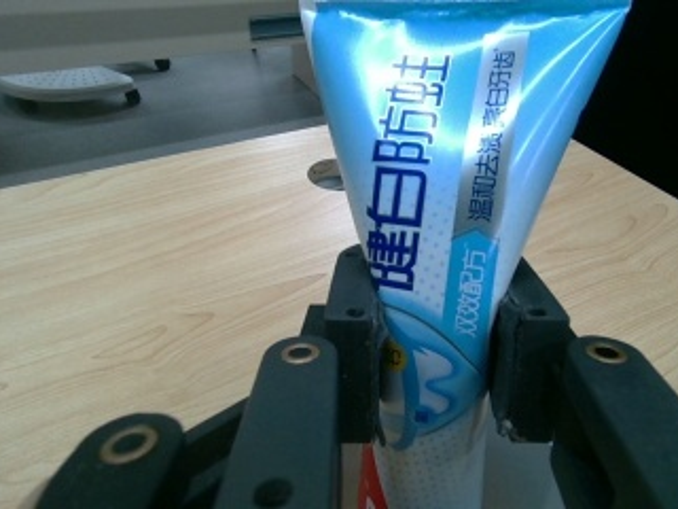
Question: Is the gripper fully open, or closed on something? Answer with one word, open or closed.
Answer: Closed

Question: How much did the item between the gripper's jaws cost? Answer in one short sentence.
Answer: I can't tell its price from the photo.

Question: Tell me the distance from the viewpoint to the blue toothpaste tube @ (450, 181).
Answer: 74 millimetres or so.

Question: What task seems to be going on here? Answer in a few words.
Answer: Gripping a toothpaste tube

